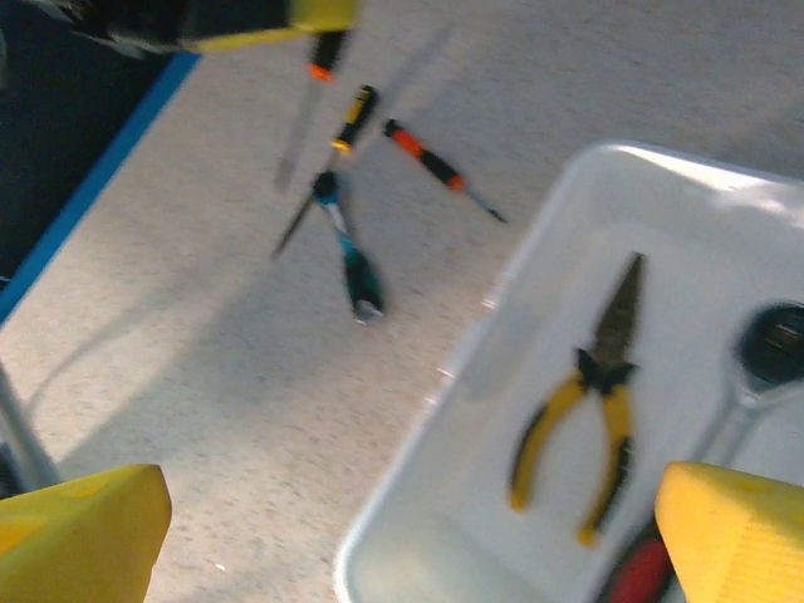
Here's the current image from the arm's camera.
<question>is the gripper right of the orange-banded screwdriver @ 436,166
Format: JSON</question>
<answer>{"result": false}</answer>
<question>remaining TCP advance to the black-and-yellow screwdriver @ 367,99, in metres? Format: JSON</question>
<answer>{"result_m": 0.400}</answer>
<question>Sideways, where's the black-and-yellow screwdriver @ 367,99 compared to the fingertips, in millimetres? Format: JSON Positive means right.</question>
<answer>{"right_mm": -35}</answer>
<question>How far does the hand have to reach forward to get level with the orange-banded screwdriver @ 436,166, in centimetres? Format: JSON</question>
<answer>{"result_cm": 32.0}</answer>
